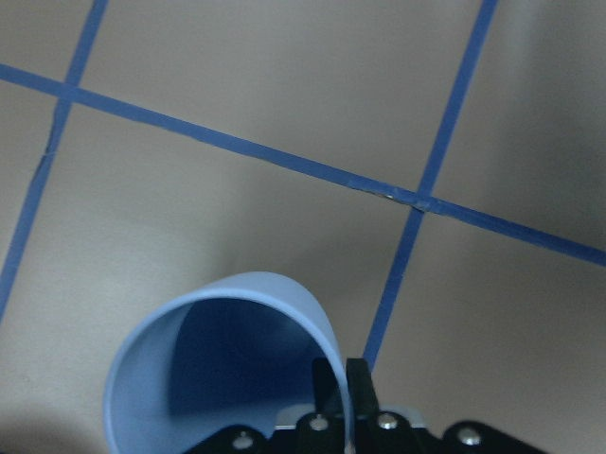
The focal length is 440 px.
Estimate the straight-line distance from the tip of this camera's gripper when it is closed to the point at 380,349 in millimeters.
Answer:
136

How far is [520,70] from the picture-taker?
0.295 metres

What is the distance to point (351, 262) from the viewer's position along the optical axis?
11.40 inches

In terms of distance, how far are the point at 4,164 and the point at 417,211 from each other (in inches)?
10.65

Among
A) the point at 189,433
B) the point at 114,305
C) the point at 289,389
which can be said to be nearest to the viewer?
the point at 189,433

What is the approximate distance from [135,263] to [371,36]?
215mm

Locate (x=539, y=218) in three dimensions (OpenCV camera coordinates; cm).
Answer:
(15.7, -0.5, 29.6)

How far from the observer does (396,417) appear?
0.114 meters

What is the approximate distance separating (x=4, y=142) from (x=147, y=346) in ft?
0.667

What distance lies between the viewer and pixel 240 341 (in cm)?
24.9

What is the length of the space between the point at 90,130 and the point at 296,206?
0.468ft

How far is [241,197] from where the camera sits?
28.7cm

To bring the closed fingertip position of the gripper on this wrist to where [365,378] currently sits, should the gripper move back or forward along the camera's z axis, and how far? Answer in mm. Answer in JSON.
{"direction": "back", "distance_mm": 19}

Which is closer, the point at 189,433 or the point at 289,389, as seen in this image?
the point at 189,433

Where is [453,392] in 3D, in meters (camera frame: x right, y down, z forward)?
(0.097, 0.112, 0.292)

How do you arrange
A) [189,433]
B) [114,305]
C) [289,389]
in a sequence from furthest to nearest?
[114,305], [289,389], [189,433]

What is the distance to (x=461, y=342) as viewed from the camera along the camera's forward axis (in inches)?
11.52

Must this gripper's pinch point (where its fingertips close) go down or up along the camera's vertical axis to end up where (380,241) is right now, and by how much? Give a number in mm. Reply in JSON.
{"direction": "up", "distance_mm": 48}

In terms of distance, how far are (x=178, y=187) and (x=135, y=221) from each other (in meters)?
0.035

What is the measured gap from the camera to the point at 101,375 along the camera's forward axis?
0.283 meters

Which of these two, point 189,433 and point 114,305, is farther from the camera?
point 114,305

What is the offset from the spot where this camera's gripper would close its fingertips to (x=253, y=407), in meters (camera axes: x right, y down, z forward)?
(-0.037, 0.026, 0.044)

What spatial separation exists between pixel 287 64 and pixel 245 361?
0.619ft

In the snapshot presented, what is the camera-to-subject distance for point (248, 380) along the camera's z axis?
227 millimetres

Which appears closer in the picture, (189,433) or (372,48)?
(189,433)

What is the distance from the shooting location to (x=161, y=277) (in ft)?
0.934

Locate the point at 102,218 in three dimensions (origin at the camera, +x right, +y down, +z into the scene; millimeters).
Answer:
(-132, -5, 283)
